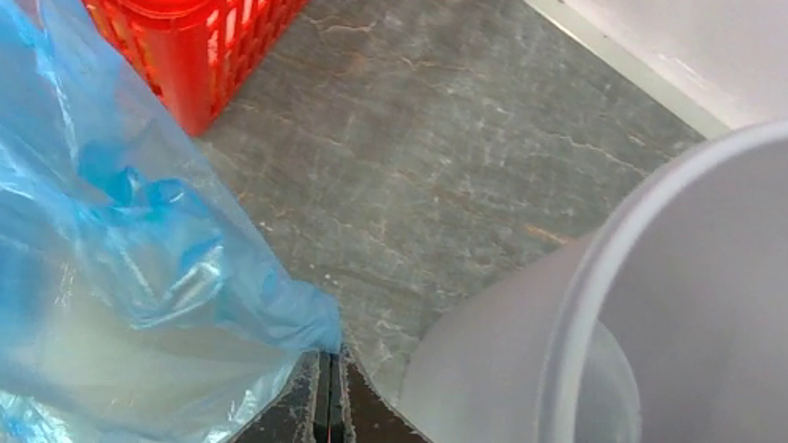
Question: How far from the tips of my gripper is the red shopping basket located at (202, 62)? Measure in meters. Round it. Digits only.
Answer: 0.22

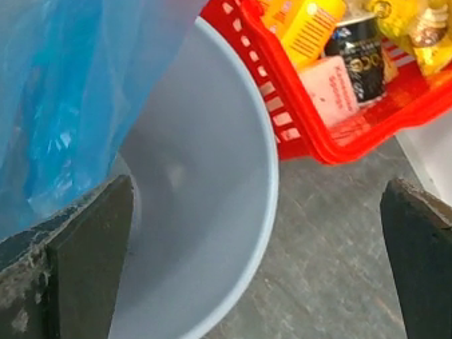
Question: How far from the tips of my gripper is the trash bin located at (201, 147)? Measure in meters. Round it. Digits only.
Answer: 0.28

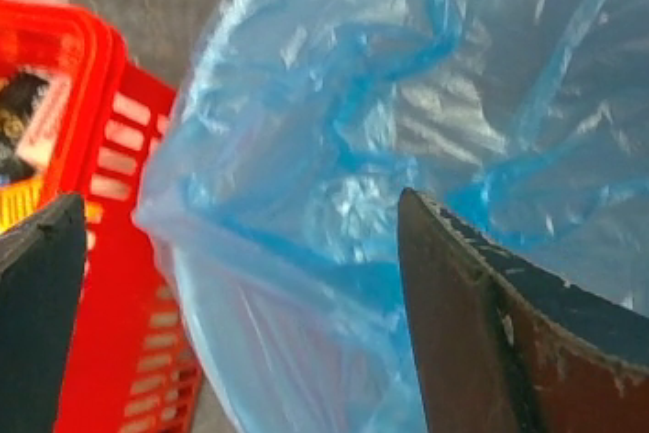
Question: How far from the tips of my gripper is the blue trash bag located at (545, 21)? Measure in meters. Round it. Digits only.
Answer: 0.20

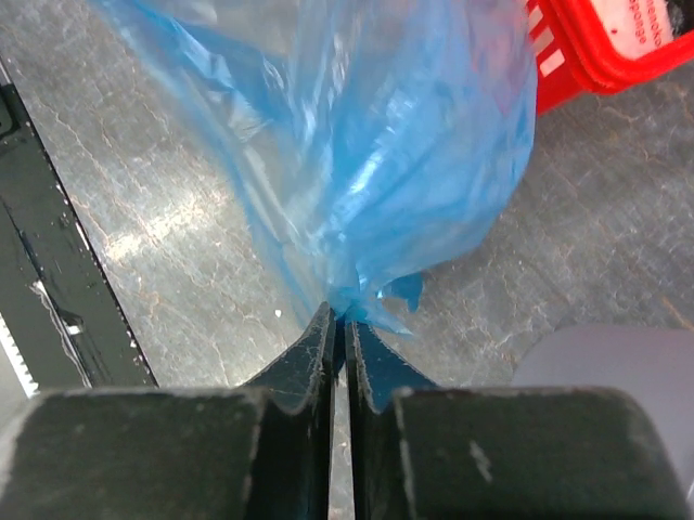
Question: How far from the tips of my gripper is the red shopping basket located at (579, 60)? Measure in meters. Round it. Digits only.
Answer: 0.20

